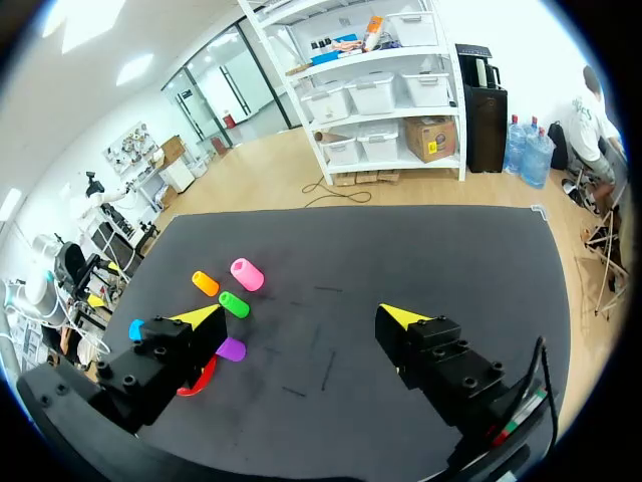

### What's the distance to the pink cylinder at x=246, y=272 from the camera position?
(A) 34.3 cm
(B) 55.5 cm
A

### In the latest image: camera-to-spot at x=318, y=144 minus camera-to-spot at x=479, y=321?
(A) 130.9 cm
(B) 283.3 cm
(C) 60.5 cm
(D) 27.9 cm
A

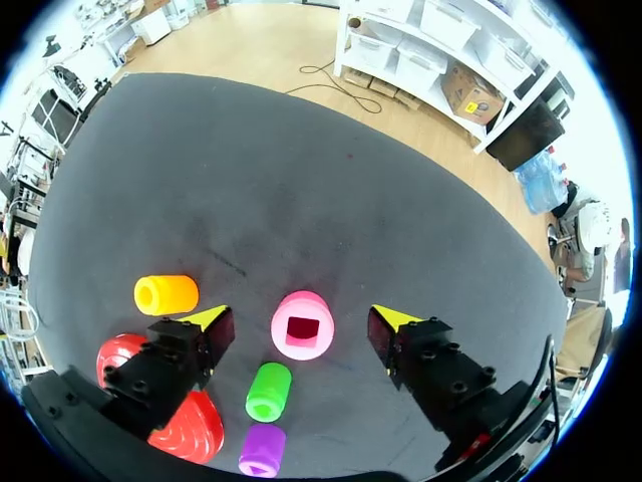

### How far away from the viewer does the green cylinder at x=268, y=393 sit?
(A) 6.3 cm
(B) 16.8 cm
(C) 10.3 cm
C

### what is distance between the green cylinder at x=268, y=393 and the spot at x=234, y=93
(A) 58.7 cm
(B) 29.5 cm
B

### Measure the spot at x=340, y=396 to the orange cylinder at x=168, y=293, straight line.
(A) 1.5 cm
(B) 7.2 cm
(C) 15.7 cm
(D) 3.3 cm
C

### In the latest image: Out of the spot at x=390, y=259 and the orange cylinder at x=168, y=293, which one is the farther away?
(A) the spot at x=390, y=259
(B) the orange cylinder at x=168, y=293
A

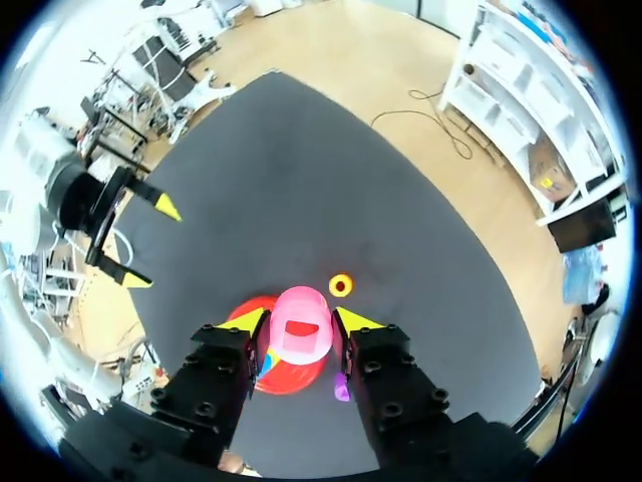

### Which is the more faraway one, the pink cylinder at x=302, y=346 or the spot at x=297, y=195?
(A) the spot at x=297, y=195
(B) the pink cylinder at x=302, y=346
A

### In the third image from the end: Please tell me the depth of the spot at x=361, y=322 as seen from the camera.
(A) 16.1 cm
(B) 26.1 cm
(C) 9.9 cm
B

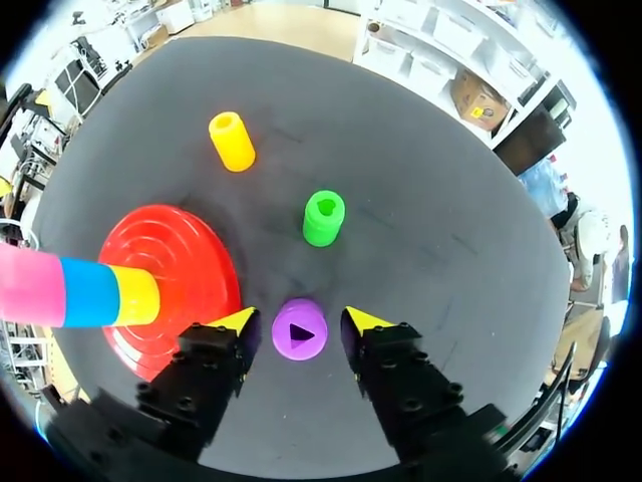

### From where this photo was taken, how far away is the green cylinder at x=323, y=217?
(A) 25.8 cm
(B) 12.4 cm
B

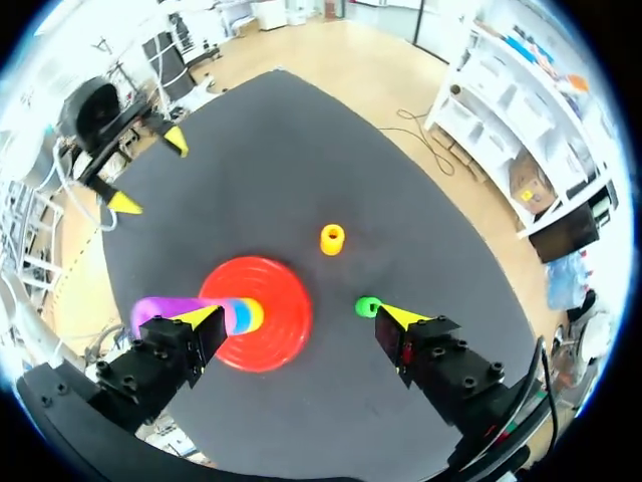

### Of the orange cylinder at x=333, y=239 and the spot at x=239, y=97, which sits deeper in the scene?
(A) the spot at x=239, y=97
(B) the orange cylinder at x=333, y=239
A

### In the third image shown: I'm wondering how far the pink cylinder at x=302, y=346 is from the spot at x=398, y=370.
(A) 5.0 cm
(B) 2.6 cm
A

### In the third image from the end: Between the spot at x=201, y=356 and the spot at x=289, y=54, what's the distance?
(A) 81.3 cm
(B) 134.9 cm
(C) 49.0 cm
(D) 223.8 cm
D

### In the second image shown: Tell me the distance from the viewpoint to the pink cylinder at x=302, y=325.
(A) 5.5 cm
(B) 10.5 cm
B

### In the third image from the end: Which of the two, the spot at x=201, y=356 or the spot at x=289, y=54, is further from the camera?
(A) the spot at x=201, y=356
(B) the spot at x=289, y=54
B

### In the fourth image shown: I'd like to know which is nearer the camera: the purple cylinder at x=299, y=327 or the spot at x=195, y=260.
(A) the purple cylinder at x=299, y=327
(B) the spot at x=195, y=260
A

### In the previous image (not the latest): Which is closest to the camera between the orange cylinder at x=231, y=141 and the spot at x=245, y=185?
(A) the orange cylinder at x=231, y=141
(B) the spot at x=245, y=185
A

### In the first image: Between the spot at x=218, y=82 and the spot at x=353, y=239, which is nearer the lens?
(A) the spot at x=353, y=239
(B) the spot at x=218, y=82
A

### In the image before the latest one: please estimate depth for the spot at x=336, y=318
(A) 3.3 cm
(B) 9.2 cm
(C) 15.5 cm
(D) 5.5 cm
C

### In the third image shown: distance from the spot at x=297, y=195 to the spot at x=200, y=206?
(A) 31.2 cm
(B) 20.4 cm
B

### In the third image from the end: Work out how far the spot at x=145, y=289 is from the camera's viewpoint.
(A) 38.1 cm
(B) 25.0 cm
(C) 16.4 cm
A

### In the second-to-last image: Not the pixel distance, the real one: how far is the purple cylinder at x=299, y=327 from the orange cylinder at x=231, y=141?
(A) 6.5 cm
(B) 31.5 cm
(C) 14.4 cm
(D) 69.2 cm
C

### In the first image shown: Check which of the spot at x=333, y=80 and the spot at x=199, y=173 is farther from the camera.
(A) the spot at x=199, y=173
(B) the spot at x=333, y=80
A

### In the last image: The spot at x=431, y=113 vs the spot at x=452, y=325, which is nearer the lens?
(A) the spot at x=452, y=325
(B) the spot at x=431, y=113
A

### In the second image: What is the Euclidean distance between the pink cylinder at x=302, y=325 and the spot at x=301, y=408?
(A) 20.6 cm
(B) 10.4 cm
B

